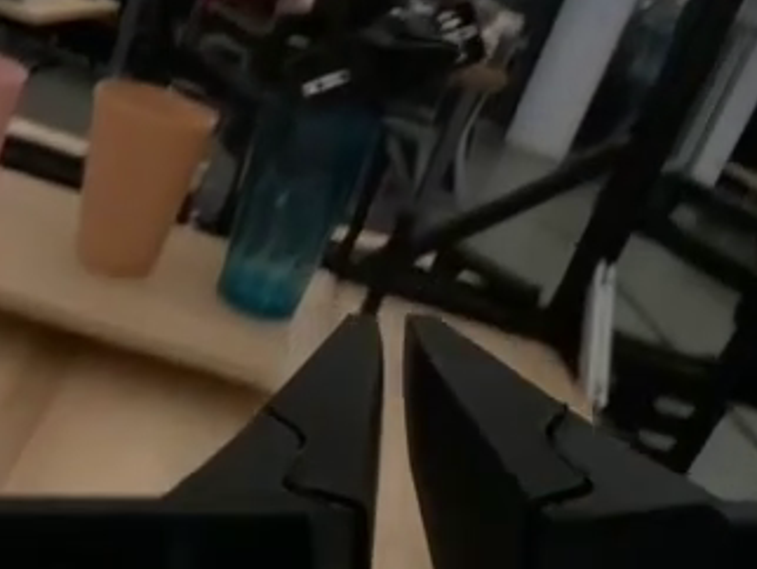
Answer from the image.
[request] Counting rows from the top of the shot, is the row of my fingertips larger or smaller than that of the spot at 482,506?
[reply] The row number is smaller for the fingertips.
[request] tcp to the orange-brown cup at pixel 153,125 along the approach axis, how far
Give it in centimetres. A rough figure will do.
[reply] 39 centimetres in the pointing direction.
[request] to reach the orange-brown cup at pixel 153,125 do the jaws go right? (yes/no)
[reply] No
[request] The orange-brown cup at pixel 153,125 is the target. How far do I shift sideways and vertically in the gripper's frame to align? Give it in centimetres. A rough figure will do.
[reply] You'd move 13 centimetres to the left and 5 centimetres down.
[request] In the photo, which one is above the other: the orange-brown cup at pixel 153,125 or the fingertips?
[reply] The orange-brown cup at pixel 153,125 appears above the fingertips in the photo.
